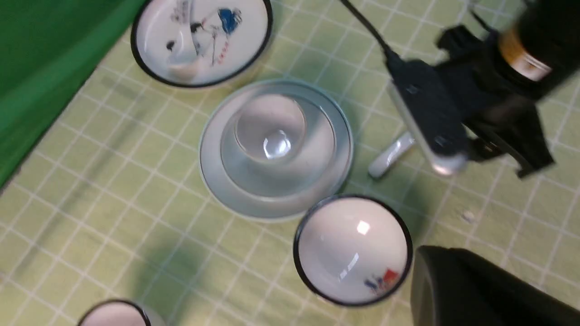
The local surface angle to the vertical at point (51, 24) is 2 degrees.
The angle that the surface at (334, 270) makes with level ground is 39 degrees.
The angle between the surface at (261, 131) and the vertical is 41 degrees.
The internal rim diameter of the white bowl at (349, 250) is 4 in.
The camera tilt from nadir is 20 degrees.
